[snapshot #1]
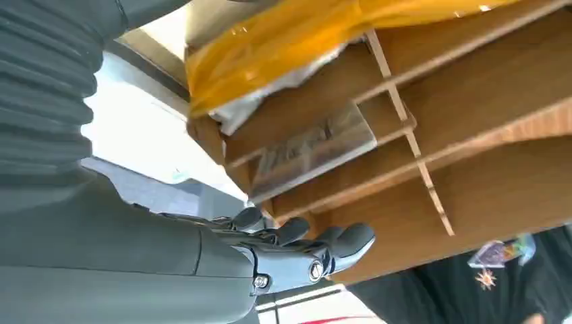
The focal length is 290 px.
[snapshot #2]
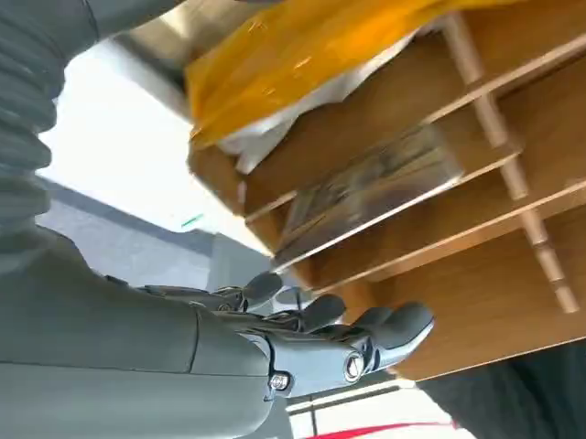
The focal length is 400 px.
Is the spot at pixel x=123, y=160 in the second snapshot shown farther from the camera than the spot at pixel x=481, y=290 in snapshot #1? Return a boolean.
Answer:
false
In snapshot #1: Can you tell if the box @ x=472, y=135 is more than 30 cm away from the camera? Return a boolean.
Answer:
false
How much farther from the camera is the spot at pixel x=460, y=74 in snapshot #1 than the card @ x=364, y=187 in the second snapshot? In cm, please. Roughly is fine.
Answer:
5 cm
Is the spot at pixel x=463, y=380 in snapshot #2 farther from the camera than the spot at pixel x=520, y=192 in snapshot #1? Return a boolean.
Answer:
true
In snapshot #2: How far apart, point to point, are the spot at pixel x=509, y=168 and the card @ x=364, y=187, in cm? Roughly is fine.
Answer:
6 cm
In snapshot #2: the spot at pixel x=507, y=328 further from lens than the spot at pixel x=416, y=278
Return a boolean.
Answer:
false
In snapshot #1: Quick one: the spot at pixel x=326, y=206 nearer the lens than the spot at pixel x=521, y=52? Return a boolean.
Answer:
false
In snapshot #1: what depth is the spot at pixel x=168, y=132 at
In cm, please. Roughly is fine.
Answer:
21 cm
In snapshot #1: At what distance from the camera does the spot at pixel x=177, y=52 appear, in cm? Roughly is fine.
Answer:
19 cm
